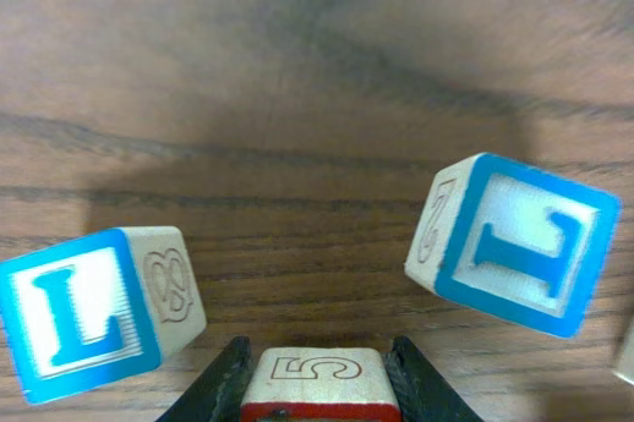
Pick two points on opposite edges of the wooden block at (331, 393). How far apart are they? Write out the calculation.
Actual size ≈ 2.8 cm
Edge pixels: (245, 393), (393, 393)
Size in pixels = 393 − 245 = 148 px
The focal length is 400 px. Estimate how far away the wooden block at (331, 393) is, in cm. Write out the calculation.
Distance from the camera = focal length × actual size / size in pixels = 400 × 2.8 / 148 = 7.6 cm
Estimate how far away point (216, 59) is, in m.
0.11
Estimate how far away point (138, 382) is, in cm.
11.0
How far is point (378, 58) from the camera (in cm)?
10.9
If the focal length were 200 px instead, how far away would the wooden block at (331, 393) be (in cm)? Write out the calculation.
Distance from the camera = focal length × actual size / size in pixels = 200 × 2.8 / 148 = 3.8 cm
